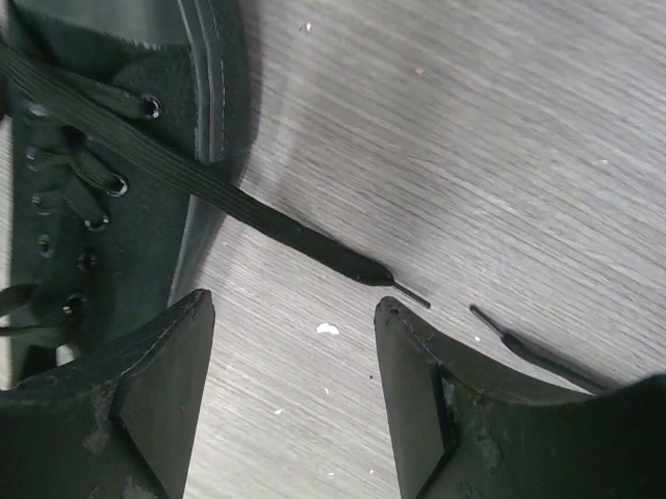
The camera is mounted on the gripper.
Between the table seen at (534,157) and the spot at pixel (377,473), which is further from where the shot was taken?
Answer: the spot at pixel (377,473)
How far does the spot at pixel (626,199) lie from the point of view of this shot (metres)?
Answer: 0.17 m
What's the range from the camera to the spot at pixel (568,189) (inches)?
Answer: 7 in
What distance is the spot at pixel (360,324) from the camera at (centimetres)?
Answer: 21 cm
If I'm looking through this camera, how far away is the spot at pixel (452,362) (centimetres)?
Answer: 9 cm
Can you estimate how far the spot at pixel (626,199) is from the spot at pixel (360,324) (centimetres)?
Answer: 12 cm
